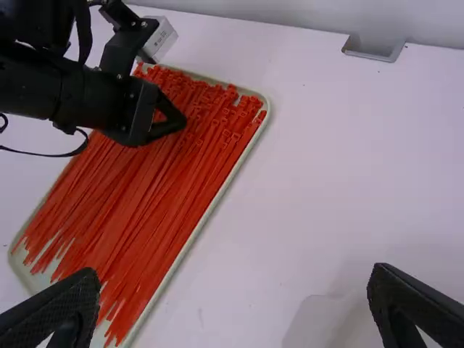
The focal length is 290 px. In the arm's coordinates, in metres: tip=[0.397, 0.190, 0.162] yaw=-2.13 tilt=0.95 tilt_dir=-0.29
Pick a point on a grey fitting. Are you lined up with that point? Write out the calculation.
Grey fitting: at (374, 48)
Going straight down, the gripper lands at: (311, 301)
Error right in the picture ≈ 0.111 m
Error up in the picture ≈ 0.283 m
Picture right, in the arm's axes = (cos(yaw), sin(yaw)) = (cos(-2.13), sin(-2.13)) = (-0.531, -0.848)
Picture up, in the arm's axes = (-sin(yaw), cos(yaw)) = (0.848, -0.531)
Move = error right · picture right + error up · picture up = 0.111 · (-0.531, -0.848) + 0.283 · (0.848, -0.531) = (0.181, -0.244) m
Goal = tip + move = (0.397, 0.190) + (0.181, -0.244) = (0.578, -0.054) m
Distance to move = √(0.181² + (-0.244)²) = 0.304 m
Lined up (within 0.02 m)? 0.304 ≥ 0.02, so no
